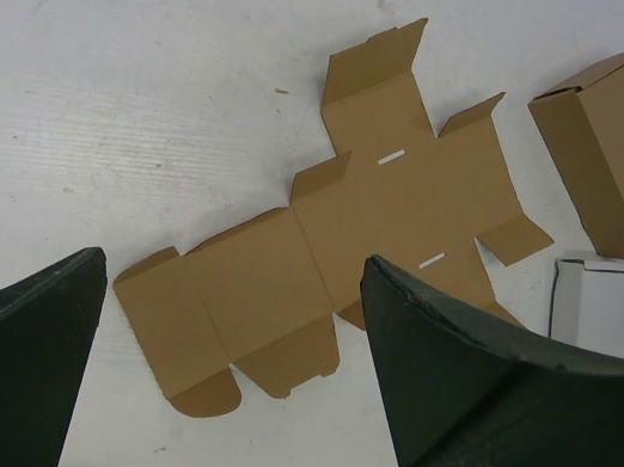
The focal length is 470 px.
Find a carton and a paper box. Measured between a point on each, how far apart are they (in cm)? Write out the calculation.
Carton: pixel (248, 301), depth ≈ 39.9 cm
Paper box: pixel (582, 116), depth ≈ 42.1 cm
Difference in the image plane ≈ 34.4 cm
Depth difference = 42.1 − 39.9 = 2.2 cm
Distance = √(difference in the image plane² + depth difference²) = √(34.4² + 2.2²) = 34.5 cm
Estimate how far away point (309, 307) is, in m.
0.41
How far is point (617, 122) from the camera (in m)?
0.42
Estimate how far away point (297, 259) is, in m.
0.41
